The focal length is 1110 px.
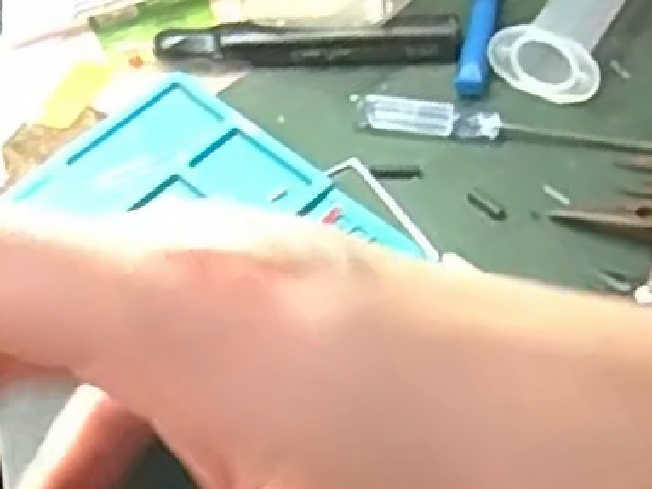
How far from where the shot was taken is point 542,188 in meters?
0.429

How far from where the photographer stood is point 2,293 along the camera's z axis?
15.3 cm

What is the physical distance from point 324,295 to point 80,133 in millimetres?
304

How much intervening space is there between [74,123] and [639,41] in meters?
0.233

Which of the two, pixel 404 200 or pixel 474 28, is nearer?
pixel 404 200

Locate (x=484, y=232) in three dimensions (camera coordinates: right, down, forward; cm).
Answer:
(5.7, -0.4, 41.5)

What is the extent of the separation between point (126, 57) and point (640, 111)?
21.1 cm

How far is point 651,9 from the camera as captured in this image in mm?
476

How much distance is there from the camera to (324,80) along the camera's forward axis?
0.459m

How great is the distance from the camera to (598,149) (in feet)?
1.440

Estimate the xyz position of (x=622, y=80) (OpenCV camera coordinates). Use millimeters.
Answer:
(117, -65, 461)

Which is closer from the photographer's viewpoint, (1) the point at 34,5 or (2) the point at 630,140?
(2) the point at 630,140

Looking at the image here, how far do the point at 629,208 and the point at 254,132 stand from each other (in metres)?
0.142

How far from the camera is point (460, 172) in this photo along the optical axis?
17.01 inches

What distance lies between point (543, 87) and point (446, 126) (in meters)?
0.046

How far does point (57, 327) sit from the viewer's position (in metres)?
0.155

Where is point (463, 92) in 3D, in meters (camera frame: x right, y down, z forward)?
(0.054, -0.060, 0.451)

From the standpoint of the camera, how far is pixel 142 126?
439 mm

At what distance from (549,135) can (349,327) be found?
29.8 centimetres

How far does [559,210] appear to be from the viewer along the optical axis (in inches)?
16.47

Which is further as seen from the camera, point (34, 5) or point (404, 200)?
point (34, 5)
